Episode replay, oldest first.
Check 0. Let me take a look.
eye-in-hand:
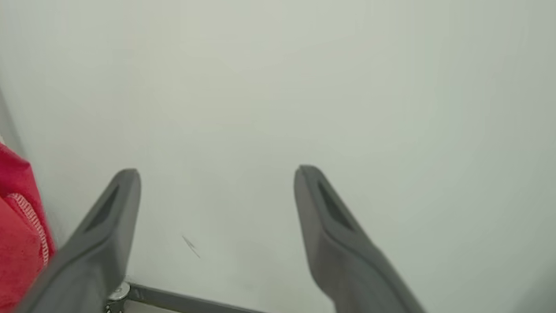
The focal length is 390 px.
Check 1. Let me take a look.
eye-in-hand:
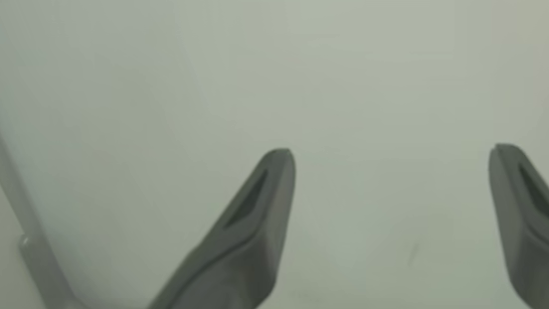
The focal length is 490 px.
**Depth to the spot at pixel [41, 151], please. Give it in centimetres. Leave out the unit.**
80.7

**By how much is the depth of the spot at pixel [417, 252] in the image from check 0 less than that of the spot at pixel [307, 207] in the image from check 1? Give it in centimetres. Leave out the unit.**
10.6

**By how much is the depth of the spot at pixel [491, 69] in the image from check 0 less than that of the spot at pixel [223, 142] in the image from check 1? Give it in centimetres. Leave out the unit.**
23.1

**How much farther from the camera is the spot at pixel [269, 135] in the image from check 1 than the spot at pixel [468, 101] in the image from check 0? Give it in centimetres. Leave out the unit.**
17.7

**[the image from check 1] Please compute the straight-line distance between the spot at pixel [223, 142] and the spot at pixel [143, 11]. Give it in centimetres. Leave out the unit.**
18.9

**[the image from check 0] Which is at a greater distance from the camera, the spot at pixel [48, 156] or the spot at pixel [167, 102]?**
spot at pixel [48, 156]

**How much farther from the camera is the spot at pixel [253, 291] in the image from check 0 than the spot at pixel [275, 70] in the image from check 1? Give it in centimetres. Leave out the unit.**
9.3

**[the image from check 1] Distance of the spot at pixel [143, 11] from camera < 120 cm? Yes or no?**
yes

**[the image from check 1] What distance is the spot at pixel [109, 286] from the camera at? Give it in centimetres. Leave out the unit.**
89.8

